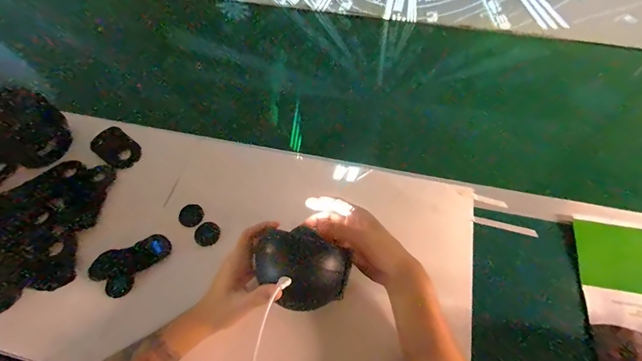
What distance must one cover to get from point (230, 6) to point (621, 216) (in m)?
0.873

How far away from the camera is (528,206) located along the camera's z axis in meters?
0.516

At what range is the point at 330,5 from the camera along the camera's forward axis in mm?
748

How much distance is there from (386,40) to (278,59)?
280 millimetres

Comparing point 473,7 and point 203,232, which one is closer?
point 203,232

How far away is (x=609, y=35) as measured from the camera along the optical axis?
2.254ft

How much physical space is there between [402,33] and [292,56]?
0.279m

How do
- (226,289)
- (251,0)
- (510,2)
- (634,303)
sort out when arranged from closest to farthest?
(226,289), (634,303), (510,2), (251,0)

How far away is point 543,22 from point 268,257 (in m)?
0.727

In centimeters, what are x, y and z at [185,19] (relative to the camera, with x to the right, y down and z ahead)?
(-33.8, -40.2, 82.2)

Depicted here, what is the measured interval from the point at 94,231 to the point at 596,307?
2.381 ft

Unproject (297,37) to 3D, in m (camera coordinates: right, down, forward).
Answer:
(-0.059, -0.360, 0.829)

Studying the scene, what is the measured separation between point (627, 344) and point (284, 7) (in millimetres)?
861

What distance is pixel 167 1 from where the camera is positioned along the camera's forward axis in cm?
80.6

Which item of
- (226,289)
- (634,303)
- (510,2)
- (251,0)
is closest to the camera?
(226,289)

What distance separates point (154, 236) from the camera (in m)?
0.494

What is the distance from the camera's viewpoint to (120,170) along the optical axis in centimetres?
56.0

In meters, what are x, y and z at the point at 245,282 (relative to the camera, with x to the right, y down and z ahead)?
(-0.088, 0.119, 0.387)

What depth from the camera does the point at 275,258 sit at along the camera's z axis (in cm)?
39.0

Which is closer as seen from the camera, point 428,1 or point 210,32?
point 428,1

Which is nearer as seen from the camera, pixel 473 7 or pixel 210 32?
pixel 473 7

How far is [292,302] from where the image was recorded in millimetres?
378

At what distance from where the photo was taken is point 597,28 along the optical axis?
683 millimetres
